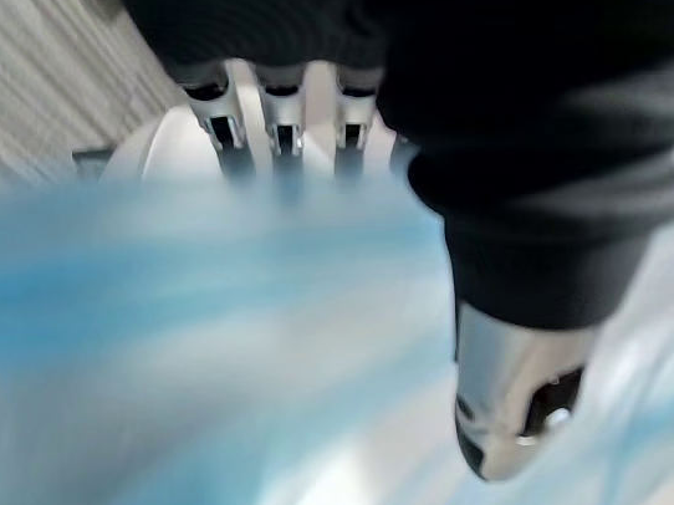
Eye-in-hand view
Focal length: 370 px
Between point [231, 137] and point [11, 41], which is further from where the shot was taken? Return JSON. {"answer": "point [11, 41]"}
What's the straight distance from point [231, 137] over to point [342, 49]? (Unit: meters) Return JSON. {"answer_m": 0.116}
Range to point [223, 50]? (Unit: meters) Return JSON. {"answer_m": 0.075}
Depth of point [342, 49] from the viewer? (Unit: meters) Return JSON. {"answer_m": 0.067}
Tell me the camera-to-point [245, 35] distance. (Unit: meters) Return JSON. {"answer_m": 0.069}
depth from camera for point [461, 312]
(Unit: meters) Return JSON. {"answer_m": 0.086}
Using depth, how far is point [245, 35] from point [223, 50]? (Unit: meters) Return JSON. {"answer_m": 0.009}
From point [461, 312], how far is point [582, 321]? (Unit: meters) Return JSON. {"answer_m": 0.023}
